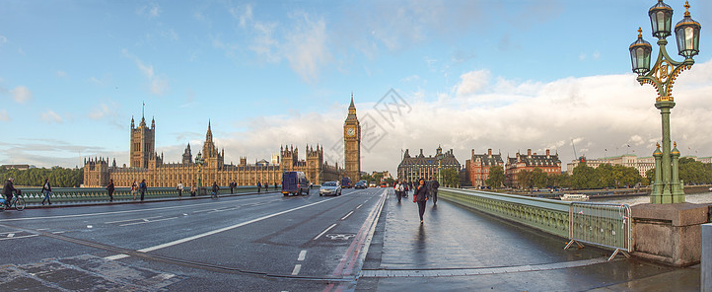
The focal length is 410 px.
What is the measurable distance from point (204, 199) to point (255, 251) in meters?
32.3

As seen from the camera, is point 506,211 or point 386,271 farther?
point 506,211

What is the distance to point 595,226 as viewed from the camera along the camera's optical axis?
368 inches

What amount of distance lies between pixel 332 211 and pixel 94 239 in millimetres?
12996

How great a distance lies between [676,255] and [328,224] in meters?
11.0

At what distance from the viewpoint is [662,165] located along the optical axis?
29.9ft

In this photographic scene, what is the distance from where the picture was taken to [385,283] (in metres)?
6.69

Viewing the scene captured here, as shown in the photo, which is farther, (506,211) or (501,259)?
(506,211)

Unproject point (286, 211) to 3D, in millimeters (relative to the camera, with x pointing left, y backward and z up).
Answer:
(3786, -22114, -3570)

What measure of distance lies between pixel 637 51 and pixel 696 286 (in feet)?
19.3

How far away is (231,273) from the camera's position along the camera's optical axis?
24.1 feet

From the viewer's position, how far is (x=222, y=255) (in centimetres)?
898

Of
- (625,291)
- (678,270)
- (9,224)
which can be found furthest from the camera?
(9,224)

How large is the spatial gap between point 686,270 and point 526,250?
320 cm

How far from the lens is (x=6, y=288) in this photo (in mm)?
6037

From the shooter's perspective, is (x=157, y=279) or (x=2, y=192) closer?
(x=157, y=279)

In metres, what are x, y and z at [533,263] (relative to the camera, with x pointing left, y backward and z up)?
(-3.56, -8.20, -2.37)

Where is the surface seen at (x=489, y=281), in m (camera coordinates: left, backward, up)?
(-2.22, -6.78, -2.26)

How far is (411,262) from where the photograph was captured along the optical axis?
839cm

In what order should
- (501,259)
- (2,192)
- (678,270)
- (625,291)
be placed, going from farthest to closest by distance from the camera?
(2,192), (501,259), (678,270), (625,291)

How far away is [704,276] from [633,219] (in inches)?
111

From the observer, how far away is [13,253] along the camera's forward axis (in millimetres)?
8730

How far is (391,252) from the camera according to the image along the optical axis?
967cm
